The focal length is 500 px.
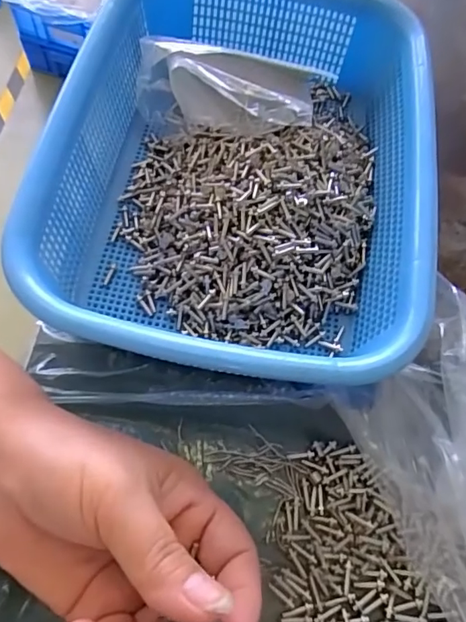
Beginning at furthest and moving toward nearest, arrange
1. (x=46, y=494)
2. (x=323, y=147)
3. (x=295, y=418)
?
(x=323, y=147), (x=295, y=418), (x=46, y=494)

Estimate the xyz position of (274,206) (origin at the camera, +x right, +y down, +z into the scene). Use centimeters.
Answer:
(2.5, -6.2, 29.4)

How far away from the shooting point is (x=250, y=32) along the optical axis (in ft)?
1.223

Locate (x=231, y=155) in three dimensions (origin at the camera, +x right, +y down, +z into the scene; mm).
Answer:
(-1, -98, 311)

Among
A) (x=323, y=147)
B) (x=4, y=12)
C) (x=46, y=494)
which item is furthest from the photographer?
(x=4, y=12)

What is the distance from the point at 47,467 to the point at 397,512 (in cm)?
17.6

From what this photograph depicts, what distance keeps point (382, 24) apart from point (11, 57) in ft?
4.646

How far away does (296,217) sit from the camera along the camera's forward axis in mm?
295

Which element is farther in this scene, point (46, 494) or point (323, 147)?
point (323, 147)

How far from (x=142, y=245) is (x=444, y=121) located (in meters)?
0.238

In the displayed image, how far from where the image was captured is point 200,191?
30.2 centimetres

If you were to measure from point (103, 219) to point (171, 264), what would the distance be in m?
0.061

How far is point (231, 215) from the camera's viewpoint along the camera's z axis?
0.294 meters

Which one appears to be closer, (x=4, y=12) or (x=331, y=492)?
(x=331, y=492)

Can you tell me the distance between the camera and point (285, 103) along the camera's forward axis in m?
0.303

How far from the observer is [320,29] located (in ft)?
1.185

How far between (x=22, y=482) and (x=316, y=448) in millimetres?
148

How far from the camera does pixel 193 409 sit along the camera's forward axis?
0.921 ft

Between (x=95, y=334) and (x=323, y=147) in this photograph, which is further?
(x=323, y=147)

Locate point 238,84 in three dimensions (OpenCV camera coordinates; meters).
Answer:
(0.003, -0.136, 0.297)

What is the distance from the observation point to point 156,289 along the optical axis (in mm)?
299

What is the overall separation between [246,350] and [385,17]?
0.260 m

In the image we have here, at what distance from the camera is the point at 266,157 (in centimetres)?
30.5
